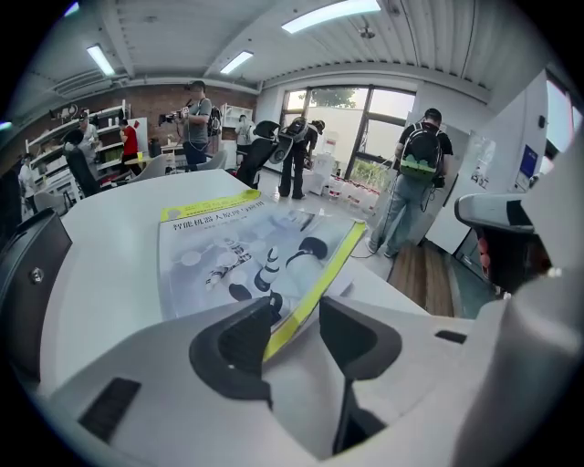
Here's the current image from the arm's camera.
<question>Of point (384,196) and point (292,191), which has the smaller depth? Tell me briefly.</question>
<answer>Point (384,196) is the nearer one.</answer>
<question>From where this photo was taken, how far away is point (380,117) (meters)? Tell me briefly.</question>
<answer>That's 1.9 metres.</answer>
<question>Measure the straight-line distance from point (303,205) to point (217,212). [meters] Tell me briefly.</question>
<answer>About 2.1 metres apart.</answer>
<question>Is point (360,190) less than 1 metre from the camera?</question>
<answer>No</answer>
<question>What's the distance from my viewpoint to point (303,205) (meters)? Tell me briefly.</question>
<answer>That's 2.2 metres.</answer>
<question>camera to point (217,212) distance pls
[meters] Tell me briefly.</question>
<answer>I'd estimate 0.2 metres.</answer>
